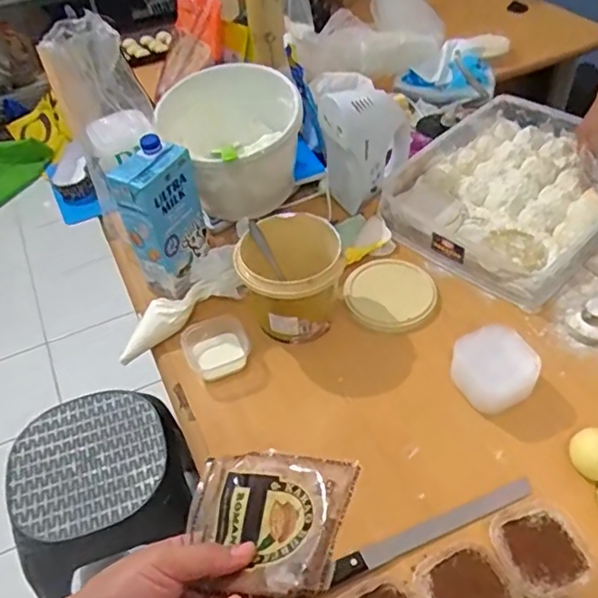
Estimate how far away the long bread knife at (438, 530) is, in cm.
56.0
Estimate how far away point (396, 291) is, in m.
0.772
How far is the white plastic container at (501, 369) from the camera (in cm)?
65.4
